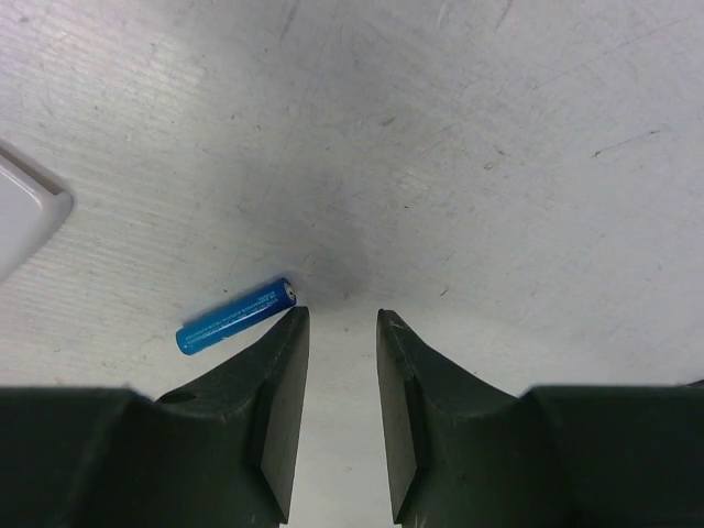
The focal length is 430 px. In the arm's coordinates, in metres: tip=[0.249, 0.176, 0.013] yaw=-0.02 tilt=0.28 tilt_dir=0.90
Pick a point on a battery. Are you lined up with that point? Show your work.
Battery: at (234, 316)
Going straight down, the gripper lands at: (337, 299)
Error right in the picture ~ -0.035 m
Error up in the picture ~ 0.005 m (measured parallel to the ground, though from here the point appears below the landing spot)
Picture right, in the arm's axes = (cos(yaw), sin(yaw)) = (cos(-0.02), sin(-0.02)) = (1.000, -0.020)
Picture up, in the arm's axes = (-sin(yaw), cos(yaw)) = (0.020, 1.000)
Move = error right * picture right + error up * picture up = -0.035 * (1.000, -0.020) + 0.005 * (0.020, 1.000) = (-0.035, 0.006) m
New position = tip + move = (0.249, 0.176) + (-0.035, 0.006) = (0.214, 0.182) m
Distance to move = sqrt((-0.035)**2 + 0.006**2) = 0.036 m
Lined up (within 0.02 m)? 0.036 >= 0.02, so no
